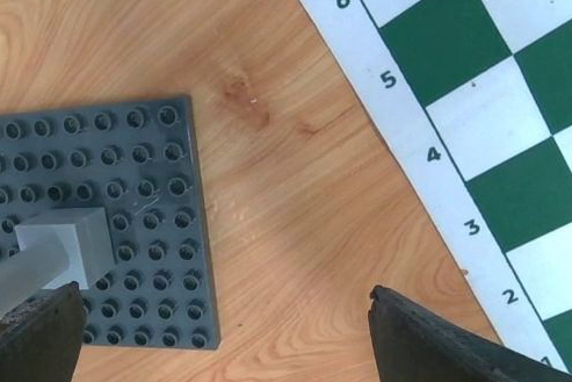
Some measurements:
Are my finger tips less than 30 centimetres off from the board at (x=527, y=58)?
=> Yes
